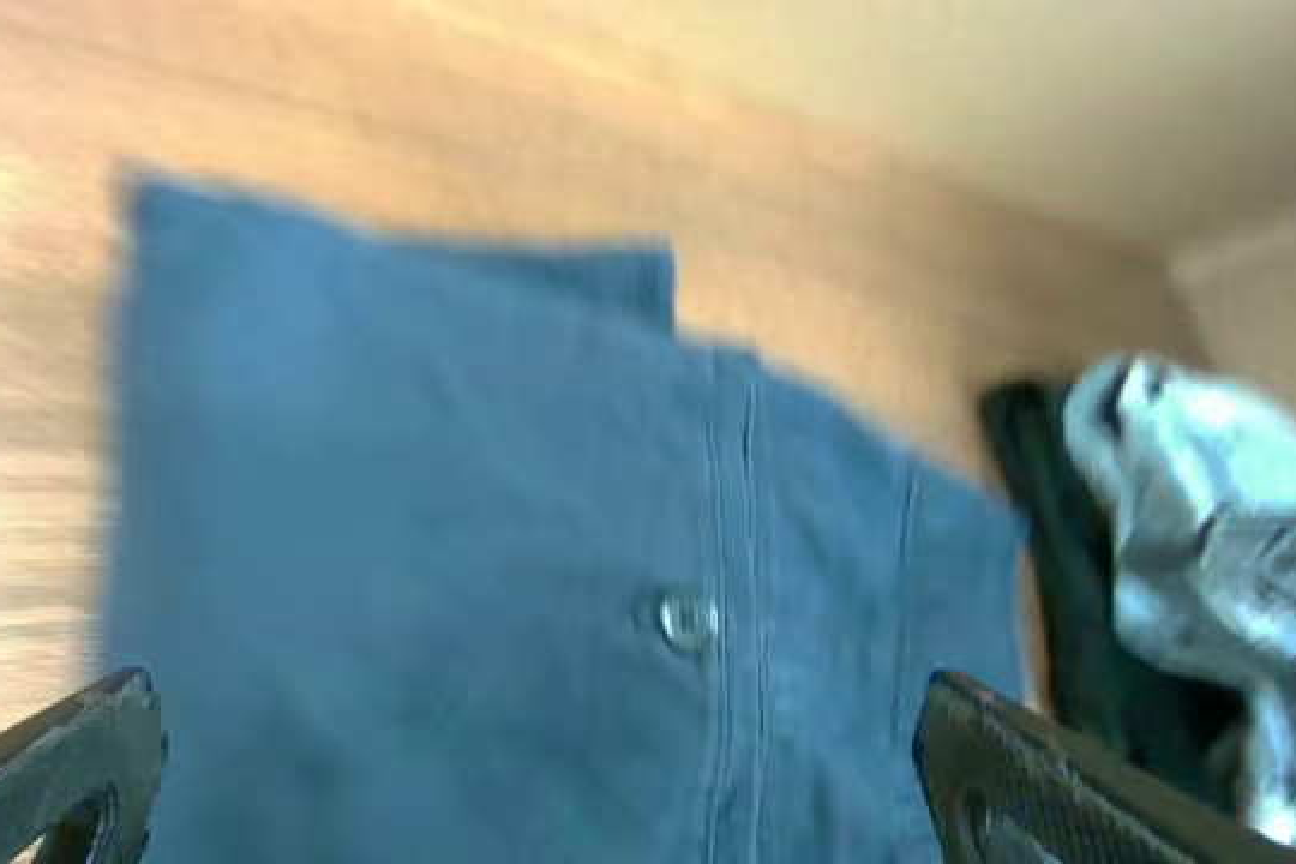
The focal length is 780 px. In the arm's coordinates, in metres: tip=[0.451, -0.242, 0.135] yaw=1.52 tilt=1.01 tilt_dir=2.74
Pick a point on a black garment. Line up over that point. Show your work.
Black garment: pixel (1155, 716)
Going straight down, the gripper lands at: (284, 766)
Error right in the image ≈ 0.404 m
Error up in the image ≈ 0.036 m
Image right, in the arm's axes = (cos(yaw), sin(yaw)) = (cos(1.52), sin(1.52)) = (0.051, 0.999)
Image up, in the arm's axes = (-sin(yaw), cos(yaw)) = (-0.999, 0.051)
Move = error right × image right + error up × image up = 0.404 × (0.051, 0.999) + 0.036 × (-0.999, 0.051) = (-0.015, 0.405) m
Goal = tip + move = (0.451, -0.242) + (-0.015, 0.405) = (0.436, 0.163) m
Distance to move = √((-0.015)² + 0.405²) = 0.405 m
Lined up before the move (within 0.02 m)? 0.405 ≥ 0.02, so no
